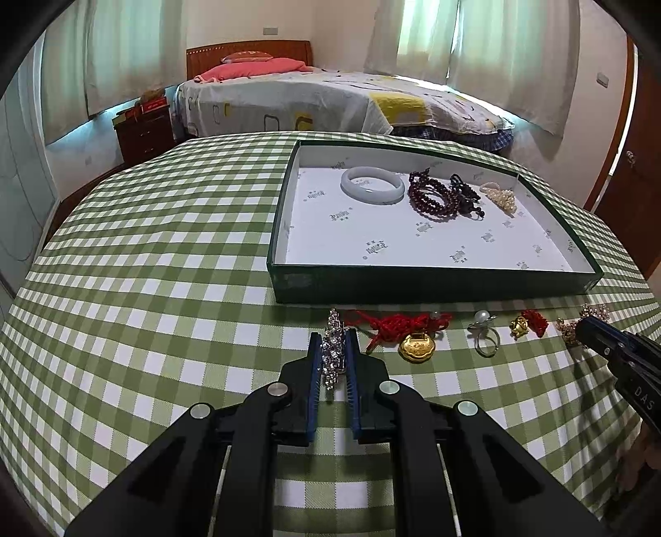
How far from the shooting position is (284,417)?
0.212ft

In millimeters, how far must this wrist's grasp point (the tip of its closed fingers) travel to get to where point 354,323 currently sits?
23

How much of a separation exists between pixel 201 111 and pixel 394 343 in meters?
1.637

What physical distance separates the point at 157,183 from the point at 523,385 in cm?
44.6

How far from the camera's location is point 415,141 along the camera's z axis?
18.12 inches

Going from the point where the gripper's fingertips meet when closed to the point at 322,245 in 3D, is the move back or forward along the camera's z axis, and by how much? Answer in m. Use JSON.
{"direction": "forward", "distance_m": 0.061}

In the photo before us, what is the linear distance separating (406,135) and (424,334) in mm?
620

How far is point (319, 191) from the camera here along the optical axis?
9.69 inches

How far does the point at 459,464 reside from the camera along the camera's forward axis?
0.155ft

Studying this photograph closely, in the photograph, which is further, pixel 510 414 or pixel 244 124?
pixel 244 124

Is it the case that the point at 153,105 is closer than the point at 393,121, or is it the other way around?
the point at 393,121

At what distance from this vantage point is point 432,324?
0.456 feet

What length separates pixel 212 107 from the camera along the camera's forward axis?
1.000 metres

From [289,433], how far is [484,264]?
20.2 cm

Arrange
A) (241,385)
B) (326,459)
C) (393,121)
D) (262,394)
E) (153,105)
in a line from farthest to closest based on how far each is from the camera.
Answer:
(153,105)
(393,121)
(241,385)
(326,459)
(262,394)

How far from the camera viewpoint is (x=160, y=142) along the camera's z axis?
4.585 ft

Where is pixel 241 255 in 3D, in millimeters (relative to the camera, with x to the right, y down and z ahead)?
(-70, -16, 183)

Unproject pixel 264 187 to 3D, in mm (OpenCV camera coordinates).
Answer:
(-75, -96, 253)

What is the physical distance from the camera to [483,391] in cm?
12.1

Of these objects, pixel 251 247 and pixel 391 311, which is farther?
pixel 251 247

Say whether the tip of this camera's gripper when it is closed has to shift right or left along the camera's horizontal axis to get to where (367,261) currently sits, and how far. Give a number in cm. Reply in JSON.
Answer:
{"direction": "right", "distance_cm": 2.5}

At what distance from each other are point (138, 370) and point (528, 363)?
25.5 centimetres

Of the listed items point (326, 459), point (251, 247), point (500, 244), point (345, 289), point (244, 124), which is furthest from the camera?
point (244, 124)

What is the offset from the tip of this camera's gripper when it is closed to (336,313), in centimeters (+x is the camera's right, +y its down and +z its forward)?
(0.1, -1.4, 1.3)

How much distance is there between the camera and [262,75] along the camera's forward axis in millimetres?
1342

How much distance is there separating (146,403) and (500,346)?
8.82 inches

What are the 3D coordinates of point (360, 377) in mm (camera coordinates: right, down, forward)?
(9, 35, 83)
